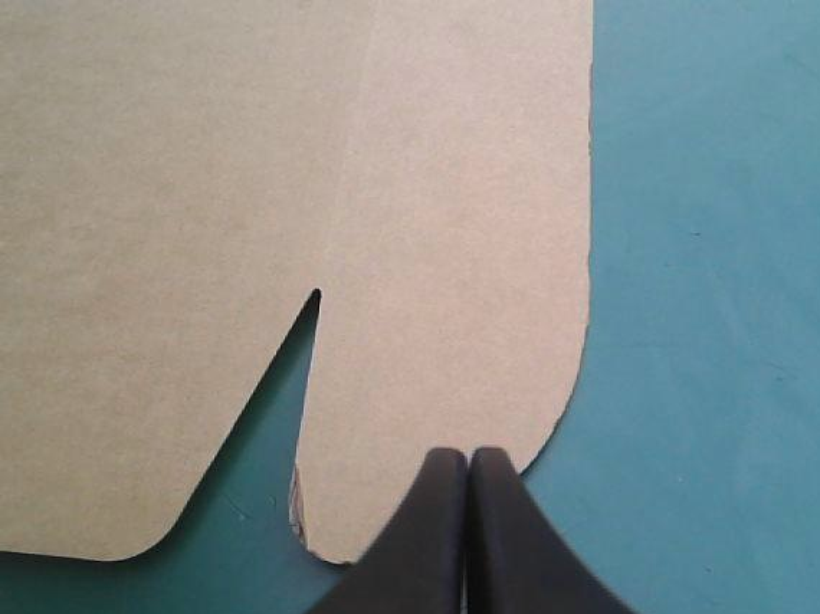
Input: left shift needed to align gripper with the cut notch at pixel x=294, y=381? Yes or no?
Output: Yes
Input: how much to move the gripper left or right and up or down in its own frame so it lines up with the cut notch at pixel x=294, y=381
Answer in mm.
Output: left 59; down 38
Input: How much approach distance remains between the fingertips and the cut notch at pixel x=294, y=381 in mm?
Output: 121
